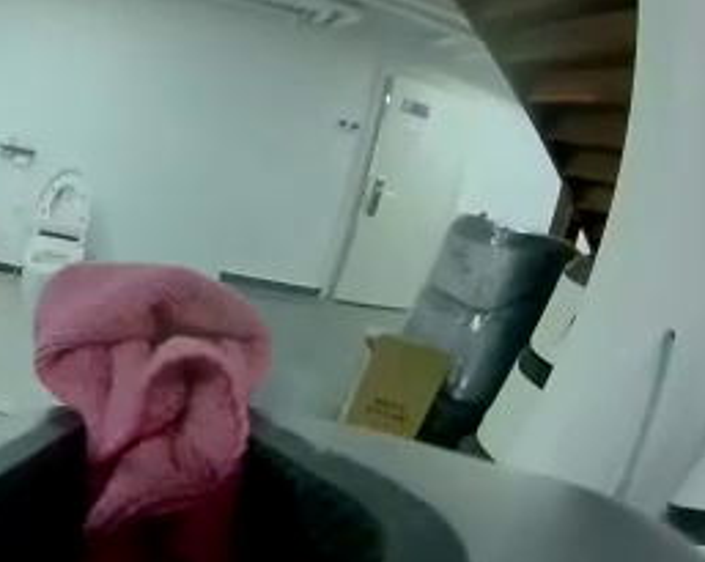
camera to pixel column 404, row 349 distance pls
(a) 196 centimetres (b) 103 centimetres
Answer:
(a) 196 centimetres
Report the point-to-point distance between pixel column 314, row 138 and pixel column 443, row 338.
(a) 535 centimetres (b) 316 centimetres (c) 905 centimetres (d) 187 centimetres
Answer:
(d) 187 centimetres
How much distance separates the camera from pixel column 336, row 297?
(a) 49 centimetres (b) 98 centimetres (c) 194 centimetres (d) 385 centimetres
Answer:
(d) 385 centimetres
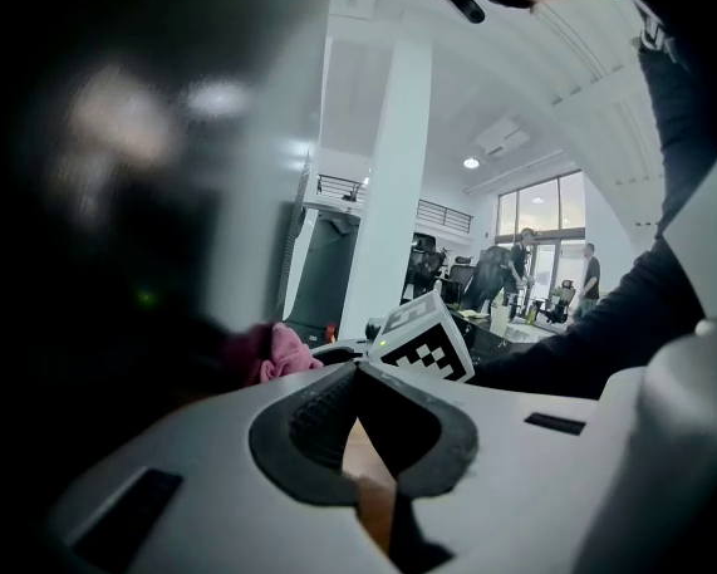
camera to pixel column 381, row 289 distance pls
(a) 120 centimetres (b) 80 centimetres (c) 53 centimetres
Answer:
(b) 80 centimetres
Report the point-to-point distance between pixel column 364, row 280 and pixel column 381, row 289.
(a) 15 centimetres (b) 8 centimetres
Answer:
(b) 8 centimetres
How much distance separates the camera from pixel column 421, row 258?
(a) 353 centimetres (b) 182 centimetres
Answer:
(b) 182 centimetres
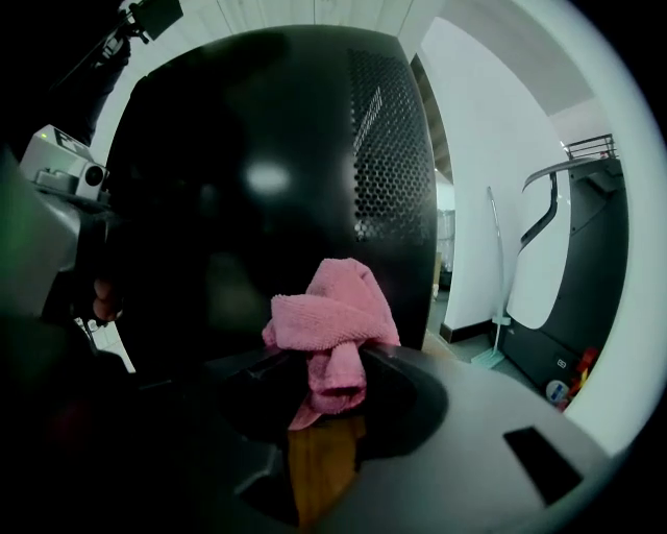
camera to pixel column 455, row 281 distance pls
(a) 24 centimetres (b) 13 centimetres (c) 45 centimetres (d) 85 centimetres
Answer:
(d) 85 centimetres
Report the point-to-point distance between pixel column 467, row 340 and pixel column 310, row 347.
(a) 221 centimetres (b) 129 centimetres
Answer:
(b) 129 centimetres
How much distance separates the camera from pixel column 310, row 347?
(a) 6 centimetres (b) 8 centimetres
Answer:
(b) 8 centimetres
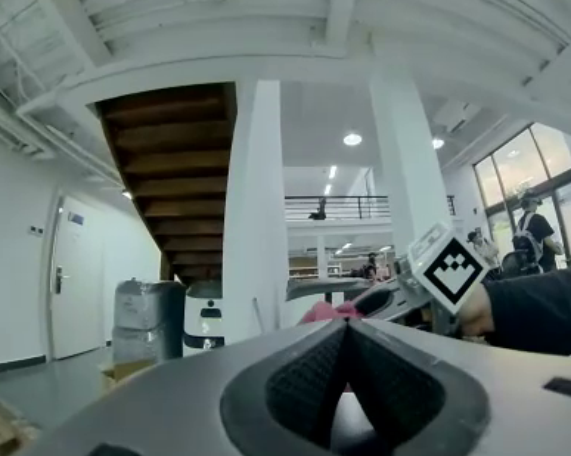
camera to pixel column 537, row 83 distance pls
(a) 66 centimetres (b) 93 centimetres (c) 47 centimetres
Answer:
(b) 93 centimetres
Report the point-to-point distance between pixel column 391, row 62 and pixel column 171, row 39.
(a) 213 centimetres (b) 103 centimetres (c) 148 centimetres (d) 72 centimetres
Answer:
(c) 148 centimetres
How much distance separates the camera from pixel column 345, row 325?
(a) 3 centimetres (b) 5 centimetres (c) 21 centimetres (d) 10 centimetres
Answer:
(d) 10 centimetres
